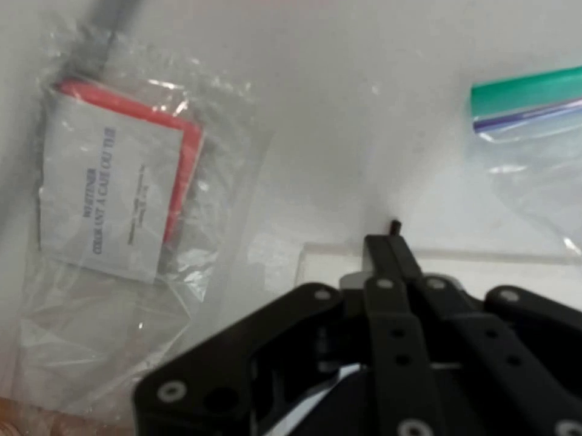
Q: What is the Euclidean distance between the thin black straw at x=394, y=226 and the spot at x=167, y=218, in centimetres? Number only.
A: 8.6
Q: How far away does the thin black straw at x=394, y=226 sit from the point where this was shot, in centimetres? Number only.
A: 17.4
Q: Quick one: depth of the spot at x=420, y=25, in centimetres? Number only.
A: 13.9
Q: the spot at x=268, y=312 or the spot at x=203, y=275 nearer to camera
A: spot at x=268, y=312
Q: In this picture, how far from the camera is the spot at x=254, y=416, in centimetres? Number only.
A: 9.0
